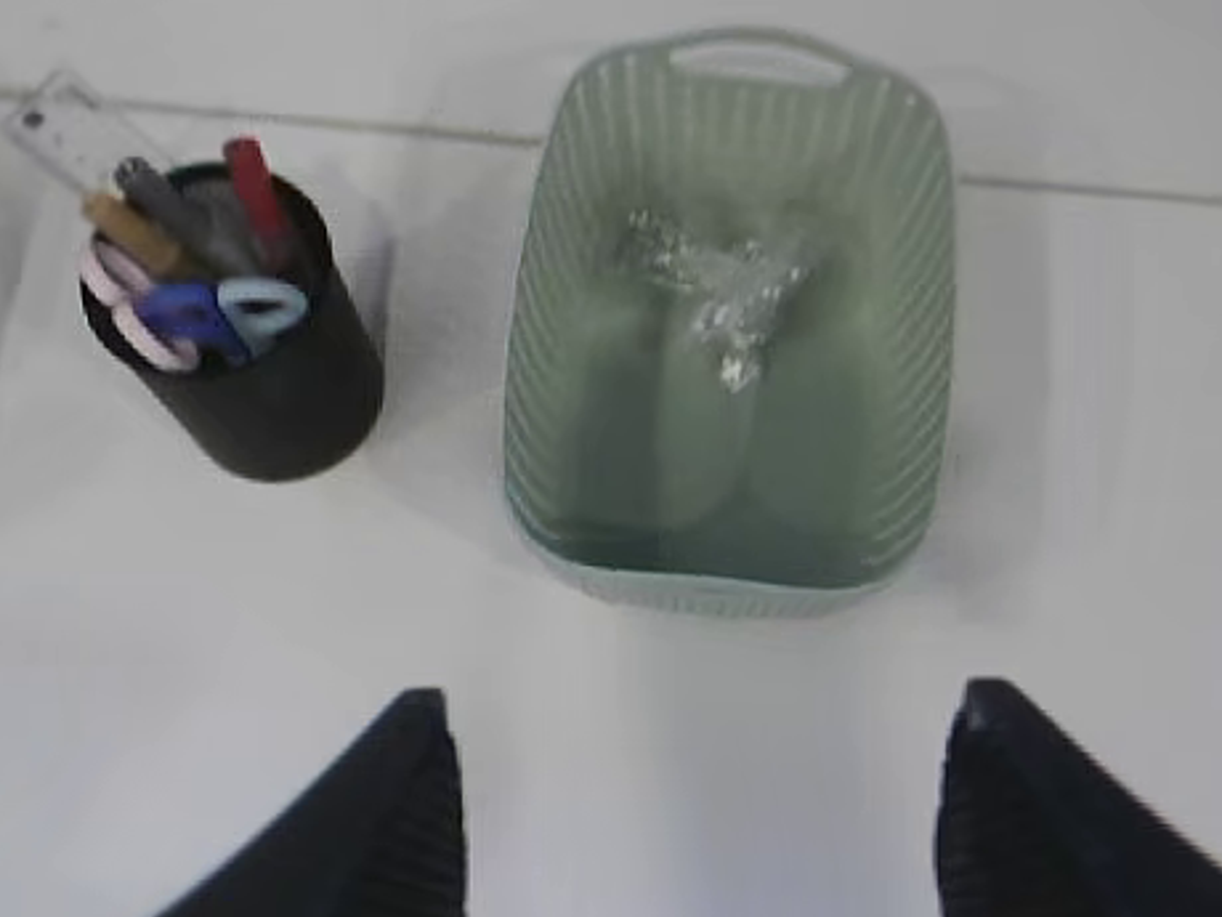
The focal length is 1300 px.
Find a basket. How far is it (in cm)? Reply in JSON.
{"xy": [545, 392], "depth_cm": 48.5}
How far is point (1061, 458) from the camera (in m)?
0.533
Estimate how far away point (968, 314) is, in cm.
55.3
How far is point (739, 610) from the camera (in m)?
0.479
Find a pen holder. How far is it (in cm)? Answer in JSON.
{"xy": [248, 392], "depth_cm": 43.8}
